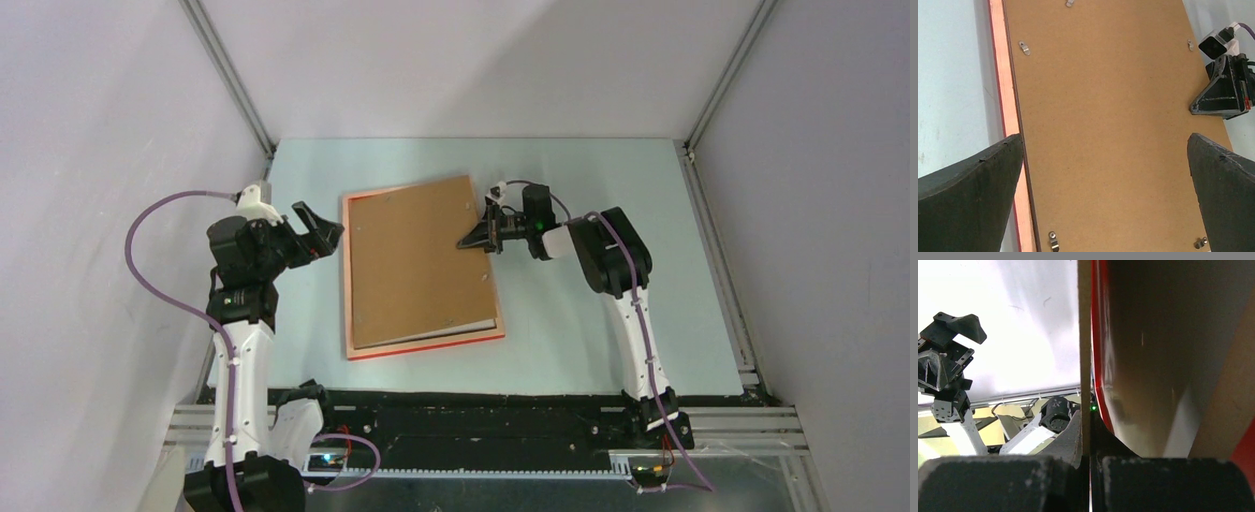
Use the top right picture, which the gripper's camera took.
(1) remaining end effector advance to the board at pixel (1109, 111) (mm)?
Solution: 165
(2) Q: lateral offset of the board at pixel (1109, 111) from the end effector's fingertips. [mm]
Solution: right by 5
